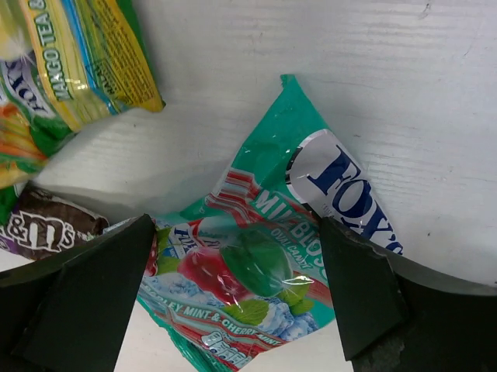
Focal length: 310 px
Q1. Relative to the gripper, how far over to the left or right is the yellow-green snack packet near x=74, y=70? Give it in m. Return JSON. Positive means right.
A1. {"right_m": -0.062}

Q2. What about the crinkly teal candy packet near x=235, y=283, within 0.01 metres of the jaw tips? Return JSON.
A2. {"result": false}

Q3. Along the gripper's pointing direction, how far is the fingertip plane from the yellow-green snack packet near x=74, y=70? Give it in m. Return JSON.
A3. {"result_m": 0.029}

